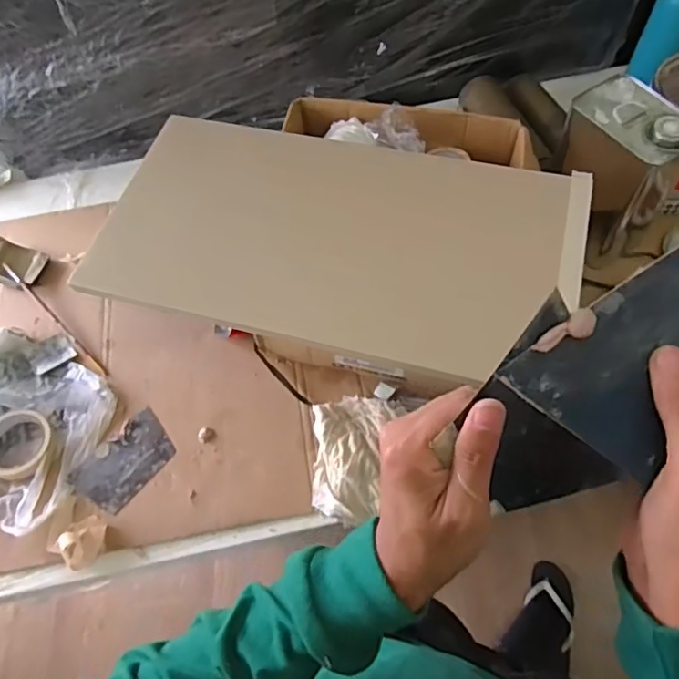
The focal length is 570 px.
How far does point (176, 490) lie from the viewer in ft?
2.649

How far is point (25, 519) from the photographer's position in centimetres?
76.8

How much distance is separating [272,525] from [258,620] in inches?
16.65

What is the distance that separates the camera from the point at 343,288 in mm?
962

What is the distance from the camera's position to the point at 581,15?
3.209 ft

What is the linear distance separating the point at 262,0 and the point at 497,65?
45.4cm

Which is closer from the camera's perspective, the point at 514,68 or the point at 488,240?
the point at 488,240

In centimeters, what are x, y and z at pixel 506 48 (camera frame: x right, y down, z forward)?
(31.0, -54.2, 101.3)

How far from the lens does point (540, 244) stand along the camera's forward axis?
898 mm

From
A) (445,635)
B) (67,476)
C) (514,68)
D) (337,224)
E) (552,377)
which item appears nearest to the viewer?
(552,377)

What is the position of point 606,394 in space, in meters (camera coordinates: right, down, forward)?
(0.143, 0.029, 0.305)

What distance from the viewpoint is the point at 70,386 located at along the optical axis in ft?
2.797

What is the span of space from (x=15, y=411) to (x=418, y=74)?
0.907 m

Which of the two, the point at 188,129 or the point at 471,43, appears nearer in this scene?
the point at 188,129

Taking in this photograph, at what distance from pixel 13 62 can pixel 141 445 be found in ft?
2.217

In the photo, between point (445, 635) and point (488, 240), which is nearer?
point (445, 635)

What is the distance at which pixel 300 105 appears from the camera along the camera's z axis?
85.6cm

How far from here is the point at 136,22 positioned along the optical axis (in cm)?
88.5

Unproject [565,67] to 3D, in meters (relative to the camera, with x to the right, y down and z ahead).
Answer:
(0.449, -0.541, 1.084)

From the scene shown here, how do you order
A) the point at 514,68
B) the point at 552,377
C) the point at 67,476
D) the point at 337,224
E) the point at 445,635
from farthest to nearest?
the point at 514,68
the point at 337,224
the point at 67,476
the point at 445,635
the point at 552,377

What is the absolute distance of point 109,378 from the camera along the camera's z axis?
0.894 metres

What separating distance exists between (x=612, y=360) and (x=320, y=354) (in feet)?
1.899

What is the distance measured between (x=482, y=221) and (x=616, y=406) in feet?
2.164
